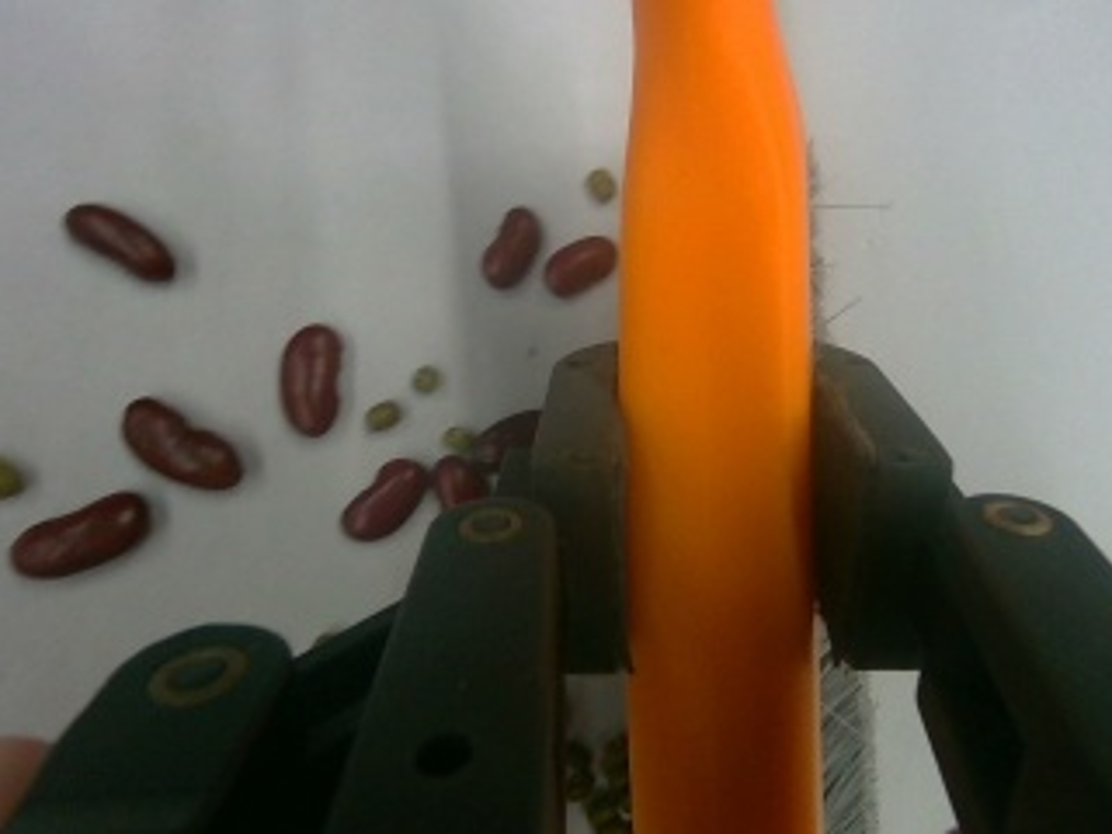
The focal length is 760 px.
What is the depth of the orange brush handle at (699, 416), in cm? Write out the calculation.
Physical size ≈ 2.0 cm
Edge pixels: (627, 418), (808, 415)
Apparent size = sqrt((808 - 627)^2 + (418 - 415)^2) = 181 px
Distance = focal length * physical size / apparent size = 760 * 2.0 / 181 = 8.4 cm
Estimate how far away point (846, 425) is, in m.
0.081
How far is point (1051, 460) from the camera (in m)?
0.171
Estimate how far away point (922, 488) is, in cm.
7.4
